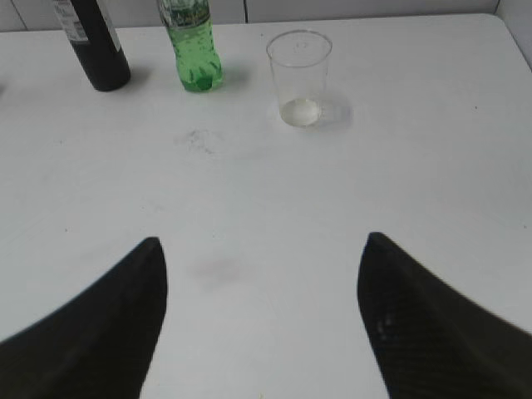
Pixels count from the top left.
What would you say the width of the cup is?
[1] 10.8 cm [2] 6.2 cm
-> 2
